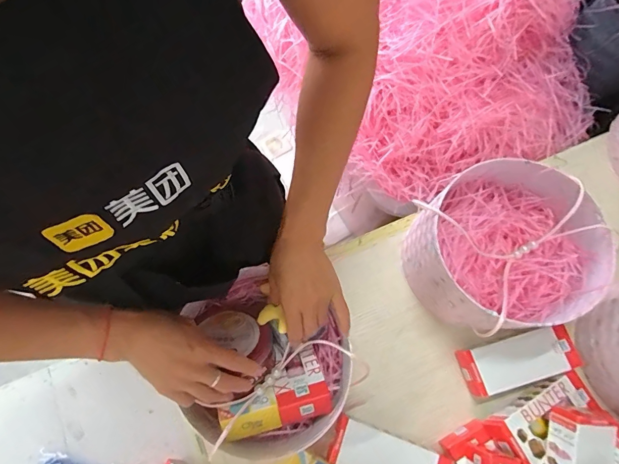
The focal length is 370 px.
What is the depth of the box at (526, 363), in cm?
54.8
